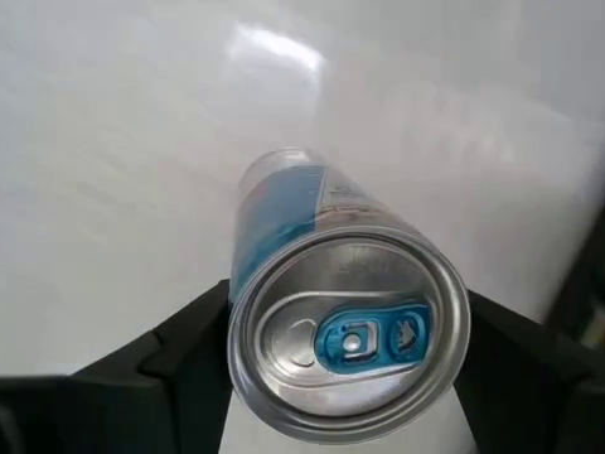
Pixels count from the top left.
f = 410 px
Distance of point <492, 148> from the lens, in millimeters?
Looks like 263 mm.
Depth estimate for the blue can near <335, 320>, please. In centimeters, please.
About 8 cm.
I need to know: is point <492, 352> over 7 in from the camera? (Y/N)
N
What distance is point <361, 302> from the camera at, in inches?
The camera is 3 in from point <361, 302>.
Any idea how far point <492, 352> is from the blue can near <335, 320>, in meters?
The distance is about 0.03 m.
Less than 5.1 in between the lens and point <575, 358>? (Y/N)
Y
